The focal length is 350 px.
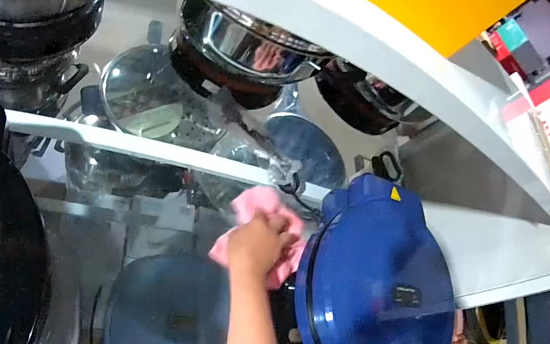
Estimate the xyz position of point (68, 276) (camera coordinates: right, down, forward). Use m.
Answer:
(-0.432, 0.204, 0.611)

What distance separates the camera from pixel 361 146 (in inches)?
51.82

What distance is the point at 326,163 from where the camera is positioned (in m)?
1.079

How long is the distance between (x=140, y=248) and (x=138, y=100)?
42.6 cm

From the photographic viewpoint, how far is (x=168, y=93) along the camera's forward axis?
872mm

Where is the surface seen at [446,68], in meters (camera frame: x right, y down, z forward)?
(0.144, -0.093, 0.259)

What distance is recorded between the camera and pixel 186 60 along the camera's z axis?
59.2 centimetres

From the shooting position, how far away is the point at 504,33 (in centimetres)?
305.3

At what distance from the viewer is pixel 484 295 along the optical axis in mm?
614

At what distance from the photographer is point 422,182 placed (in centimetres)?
88.4

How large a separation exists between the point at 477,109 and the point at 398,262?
347mm

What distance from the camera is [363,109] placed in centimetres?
81.1

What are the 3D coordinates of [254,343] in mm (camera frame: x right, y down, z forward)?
(-23, 208, 385)

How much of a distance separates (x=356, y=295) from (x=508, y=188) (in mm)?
422

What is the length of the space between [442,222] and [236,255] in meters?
0.534

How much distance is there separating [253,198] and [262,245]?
0.114 meters

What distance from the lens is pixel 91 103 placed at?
696mm
